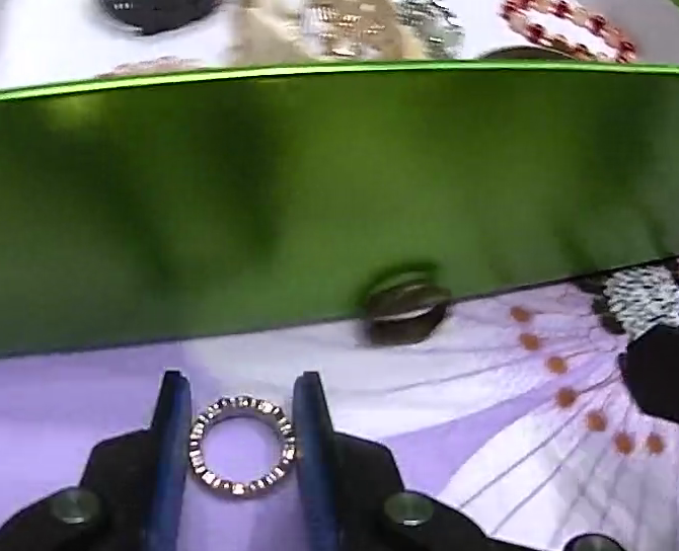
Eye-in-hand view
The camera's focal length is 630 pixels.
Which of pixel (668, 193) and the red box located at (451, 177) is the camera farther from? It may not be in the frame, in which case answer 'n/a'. n/a
Estimate depth: pixel (574, 99). 4.2 inches
Find a green box and give the pixel. It may not be in the frame, in which case answer 'n/a'. (320, 187)
